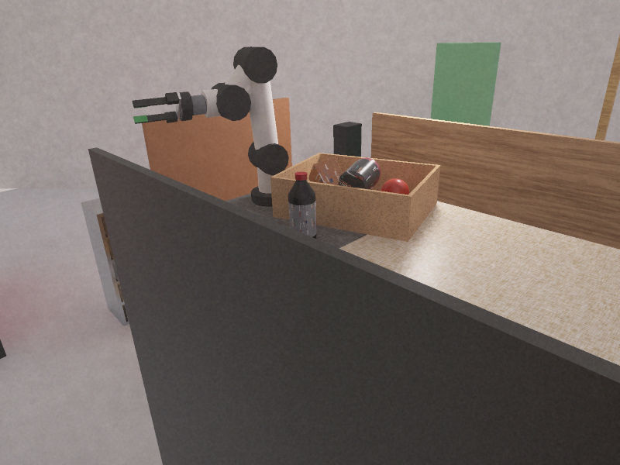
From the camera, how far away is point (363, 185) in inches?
44.77

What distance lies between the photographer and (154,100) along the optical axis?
1.121 meters

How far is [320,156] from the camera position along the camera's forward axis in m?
1.460

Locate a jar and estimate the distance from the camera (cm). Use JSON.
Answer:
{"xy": [361, 174], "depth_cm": 113.3}

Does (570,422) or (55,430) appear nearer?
(570,422)

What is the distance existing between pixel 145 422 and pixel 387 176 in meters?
1.351

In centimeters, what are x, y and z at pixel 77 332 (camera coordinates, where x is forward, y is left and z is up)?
(231.3, 122.5, -52.4)

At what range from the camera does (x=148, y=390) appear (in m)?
1.296

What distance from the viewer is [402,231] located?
1.097 m

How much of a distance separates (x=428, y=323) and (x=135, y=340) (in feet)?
3.399

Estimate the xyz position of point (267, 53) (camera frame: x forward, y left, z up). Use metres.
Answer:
(1.189, 0.114, 0.485)

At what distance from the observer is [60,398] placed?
1.883 m

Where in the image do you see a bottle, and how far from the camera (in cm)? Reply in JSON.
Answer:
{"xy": [302, 206], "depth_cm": 106.5}

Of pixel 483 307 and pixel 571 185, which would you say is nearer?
pixel 483 307

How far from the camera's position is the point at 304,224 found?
1084 mm

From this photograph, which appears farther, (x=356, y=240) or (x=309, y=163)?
(x=309, y=163)

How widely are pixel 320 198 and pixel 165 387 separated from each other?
2.114 ft

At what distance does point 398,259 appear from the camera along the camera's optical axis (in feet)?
3.346

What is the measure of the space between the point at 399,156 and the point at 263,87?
641mm
